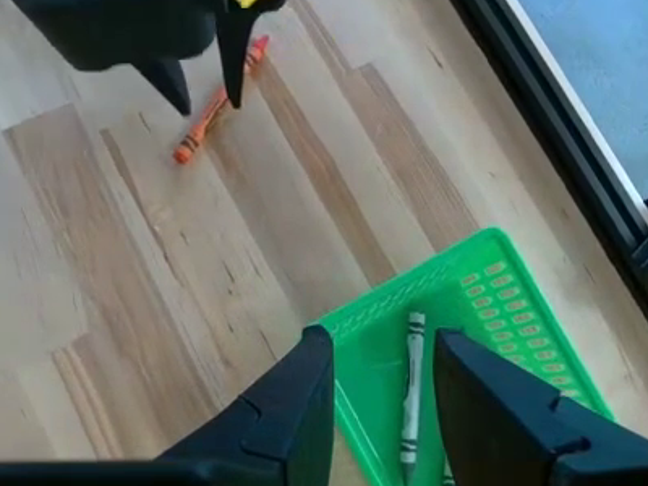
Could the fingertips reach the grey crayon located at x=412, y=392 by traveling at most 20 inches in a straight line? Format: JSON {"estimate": true}
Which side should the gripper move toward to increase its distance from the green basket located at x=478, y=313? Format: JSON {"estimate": "left"}
